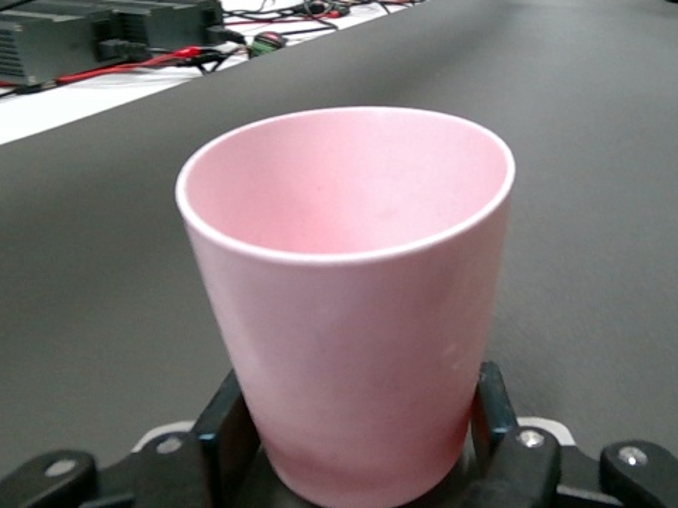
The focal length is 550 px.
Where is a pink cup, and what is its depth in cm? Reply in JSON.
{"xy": [346, 228], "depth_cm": 15.6}
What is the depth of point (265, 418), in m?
0.121
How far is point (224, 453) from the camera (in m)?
0.131
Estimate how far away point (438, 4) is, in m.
1.040
